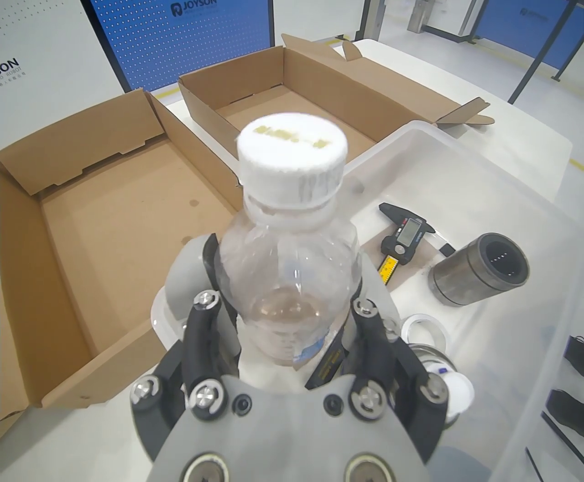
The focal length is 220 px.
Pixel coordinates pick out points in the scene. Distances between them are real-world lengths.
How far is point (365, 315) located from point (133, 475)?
0.734 feet

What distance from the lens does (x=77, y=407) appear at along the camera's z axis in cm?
14.4

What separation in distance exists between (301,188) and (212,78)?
1.352ft

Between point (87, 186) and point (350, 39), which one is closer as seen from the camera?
point (87, 186)

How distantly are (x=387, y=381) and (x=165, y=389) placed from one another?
7.3cm

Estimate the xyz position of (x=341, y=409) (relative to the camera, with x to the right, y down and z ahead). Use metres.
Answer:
(0.015, 0.043, 0.058)

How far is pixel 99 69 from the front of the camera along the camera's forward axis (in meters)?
1.495

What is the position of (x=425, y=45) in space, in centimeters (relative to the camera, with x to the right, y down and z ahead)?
(186.6, -278.0, 272.6)

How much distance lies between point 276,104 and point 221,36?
7.480 feet

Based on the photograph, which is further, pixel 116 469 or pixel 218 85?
pixel 218 85

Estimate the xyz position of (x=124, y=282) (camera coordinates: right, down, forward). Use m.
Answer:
(-0.175, 0.035, 0.228)

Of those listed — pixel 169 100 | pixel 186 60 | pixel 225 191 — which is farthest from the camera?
pixel 169 100

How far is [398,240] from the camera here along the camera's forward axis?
24.5 centimetres

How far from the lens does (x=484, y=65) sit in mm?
2508

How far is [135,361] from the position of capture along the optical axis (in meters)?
0.163

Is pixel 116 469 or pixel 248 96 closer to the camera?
pixel 116 469

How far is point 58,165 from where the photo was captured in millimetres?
271

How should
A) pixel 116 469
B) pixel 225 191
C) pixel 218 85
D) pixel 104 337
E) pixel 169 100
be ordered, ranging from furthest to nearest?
pixel 169 100, pixel 218 85, pixel 225 191, pixel 104 337, pixel 116 469

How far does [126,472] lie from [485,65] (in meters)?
4.391

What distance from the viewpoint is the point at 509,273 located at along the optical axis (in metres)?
0.181

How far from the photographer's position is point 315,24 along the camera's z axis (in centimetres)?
226.1

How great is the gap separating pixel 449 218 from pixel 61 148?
50.5 cm

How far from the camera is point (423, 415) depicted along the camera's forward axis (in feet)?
0.203
